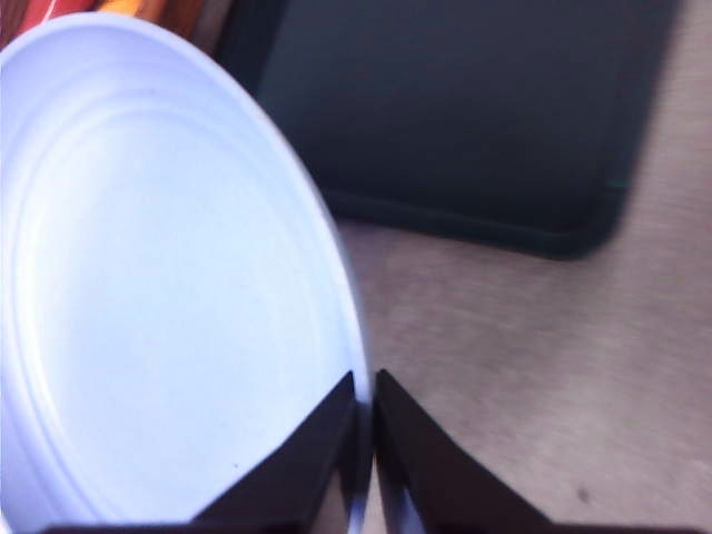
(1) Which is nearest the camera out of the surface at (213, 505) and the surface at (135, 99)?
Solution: The surface at (213, 505)
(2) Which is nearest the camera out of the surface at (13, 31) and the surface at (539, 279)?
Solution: The surface at (539, 279)
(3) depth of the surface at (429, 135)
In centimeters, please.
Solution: 27.3 centimetres
